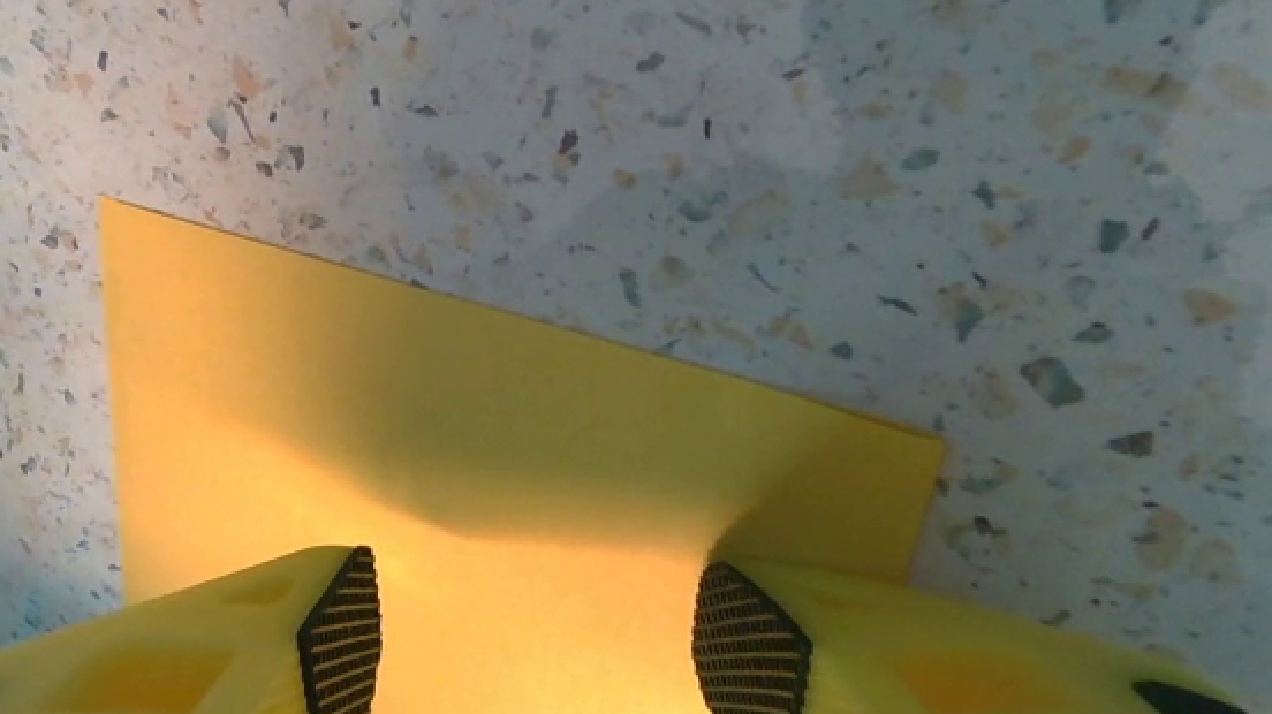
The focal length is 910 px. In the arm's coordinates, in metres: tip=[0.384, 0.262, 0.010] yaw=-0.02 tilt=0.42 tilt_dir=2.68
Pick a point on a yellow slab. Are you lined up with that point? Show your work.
Yellow slab: at (542, 482)
Spot straight below the gripper: (566, 566)
Error right in the image ≈ -0.002 m
Error up in the image ≈ 0.010 m
Image right, in the arm's axes = (cos(yaw), sin(yaw)) = (cos(-0.02), sin(-0.02)) = (1.000, -0.020)
Image up, in the arm's axes = (-sin(yaw), cos(yaw)) = (0.020, 1.000)
Move = error right · image right + error up · image up = -0.002 · (1.000, -0.020) + 0.010 · (0.020, 1.000) = (-0.002, 0.010) m
Target = tip + move = (0.384, 0.262) + (-0.002, 0.010) = (0.382, 0.272) m
Length of the move = √((-0.002)² + 0.010²) = 0.010 m
Lined up (within 0.02 m)? 0.010 < 0.02, so yes
